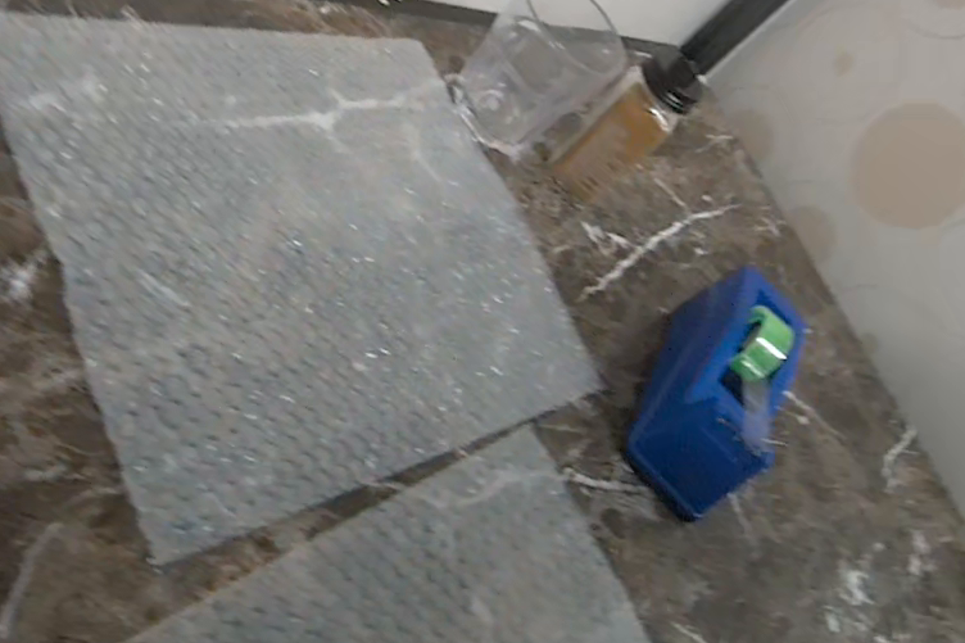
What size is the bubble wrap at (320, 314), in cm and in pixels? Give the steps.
Real span ≈ 25.3 cm
Opposite edges: (219, 29), (378, 478)
Apparent span = √((378 - 219)² + (478 - 29)²) = 476 px
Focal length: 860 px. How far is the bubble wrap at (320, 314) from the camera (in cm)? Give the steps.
Depth = focal length · real span / apparent span = 860 · 25.3 / 476 = 45.7 cm
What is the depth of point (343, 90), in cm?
53.0
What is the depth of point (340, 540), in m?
0.377
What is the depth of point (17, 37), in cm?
41.0
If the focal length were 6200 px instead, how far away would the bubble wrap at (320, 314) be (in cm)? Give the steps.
Depth = focal length · real span / apparent span = 6200 · 25.3 / 476 = 329.5 cm
